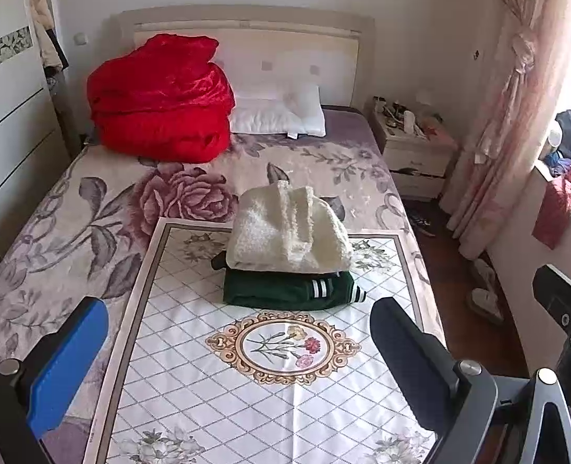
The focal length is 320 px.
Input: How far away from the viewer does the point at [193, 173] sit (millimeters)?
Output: The camera is 1269 millimeters from the point at [193, 173].
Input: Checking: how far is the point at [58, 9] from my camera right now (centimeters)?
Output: Maybe 133.1 centimeters.
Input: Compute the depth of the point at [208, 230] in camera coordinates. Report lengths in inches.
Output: Around 41.7 inches.
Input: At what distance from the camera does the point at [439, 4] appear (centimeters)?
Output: It's about 145.6 centimeters away.
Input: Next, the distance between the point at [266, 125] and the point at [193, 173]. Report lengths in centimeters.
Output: 48.3 centimeters
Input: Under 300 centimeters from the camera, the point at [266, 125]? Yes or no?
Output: Yes.
